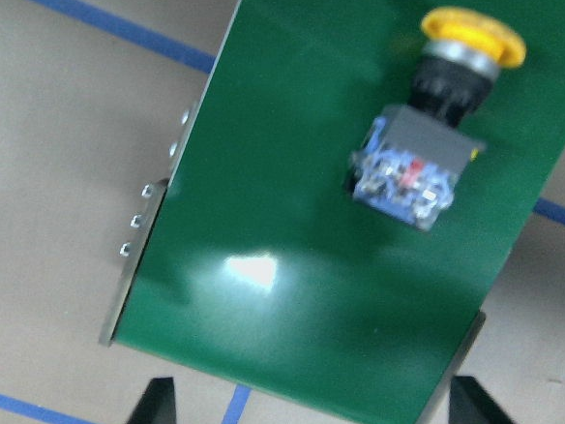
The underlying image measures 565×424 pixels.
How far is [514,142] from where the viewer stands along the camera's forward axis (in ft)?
0.62

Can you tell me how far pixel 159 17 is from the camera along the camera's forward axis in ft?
0.79

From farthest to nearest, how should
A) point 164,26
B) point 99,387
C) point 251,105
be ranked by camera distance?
1. point 99,387
2. point 164,26
3. point 251,105

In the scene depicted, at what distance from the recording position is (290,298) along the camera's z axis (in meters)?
0.20

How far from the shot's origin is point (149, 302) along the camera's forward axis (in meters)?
0.20

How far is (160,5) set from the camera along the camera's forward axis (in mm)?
239

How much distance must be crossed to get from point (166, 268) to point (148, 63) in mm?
119

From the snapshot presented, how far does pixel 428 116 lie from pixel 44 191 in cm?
21.0

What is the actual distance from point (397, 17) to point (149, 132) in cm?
14.4

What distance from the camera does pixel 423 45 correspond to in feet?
0.59

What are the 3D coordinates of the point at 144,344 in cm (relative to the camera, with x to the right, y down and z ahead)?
(-6.2, 6.0, 20.1)

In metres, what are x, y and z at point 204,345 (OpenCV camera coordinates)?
(-0.035, 0.061, 0.202)

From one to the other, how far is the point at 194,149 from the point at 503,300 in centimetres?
21.8

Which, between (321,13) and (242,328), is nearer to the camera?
(321,13)

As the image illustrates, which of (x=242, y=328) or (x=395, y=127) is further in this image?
(x=242, y=328)

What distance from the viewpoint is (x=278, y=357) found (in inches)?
8.11

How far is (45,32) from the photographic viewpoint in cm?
23.8

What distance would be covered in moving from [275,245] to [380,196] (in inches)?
2.03

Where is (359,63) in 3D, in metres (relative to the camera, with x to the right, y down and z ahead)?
(0.031, -0.060, 0.181)

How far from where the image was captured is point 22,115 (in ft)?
0.80

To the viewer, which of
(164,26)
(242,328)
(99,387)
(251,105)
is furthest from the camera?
(99,387)

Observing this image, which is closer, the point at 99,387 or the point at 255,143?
the point at 255,143

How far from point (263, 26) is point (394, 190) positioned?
81 mm
